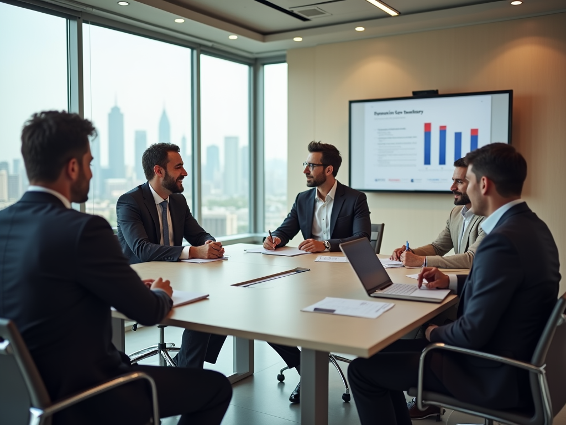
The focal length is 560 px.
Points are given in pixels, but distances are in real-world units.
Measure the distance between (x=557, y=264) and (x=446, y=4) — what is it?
383 cm

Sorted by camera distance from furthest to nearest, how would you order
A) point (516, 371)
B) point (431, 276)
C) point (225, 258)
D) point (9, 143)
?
point (9, 143) > point (225, 258) > point (431, 276) > point (516, 371)

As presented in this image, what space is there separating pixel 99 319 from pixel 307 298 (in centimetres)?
94

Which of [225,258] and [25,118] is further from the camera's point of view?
[25,118]

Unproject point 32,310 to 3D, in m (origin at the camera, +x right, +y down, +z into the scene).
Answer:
(-0.75, 0.29, 1.67)

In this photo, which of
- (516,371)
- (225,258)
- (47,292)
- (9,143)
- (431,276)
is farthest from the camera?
(9,143)

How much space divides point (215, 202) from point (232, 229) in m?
0.47

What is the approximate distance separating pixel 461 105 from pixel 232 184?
2.95 meters

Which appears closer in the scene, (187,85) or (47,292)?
(47,292)

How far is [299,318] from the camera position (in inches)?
81.8

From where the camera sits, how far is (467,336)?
79.0 inches

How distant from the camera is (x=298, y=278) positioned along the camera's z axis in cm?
295

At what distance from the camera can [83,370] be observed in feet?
5.63

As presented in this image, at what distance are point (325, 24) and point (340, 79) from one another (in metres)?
0.66

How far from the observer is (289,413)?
3266 millimetres

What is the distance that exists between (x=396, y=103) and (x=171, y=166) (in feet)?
9.73

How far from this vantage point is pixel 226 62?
22.7ft

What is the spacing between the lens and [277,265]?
3422 millimetres

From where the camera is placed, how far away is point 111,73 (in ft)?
17.5

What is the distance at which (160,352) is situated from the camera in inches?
148

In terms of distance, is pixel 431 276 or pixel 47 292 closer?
pixel 47 292

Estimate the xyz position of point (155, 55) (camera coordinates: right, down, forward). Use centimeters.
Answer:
(-134, -165, 587)

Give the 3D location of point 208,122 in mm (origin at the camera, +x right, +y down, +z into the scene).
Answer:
(-888, -1073, 6672)
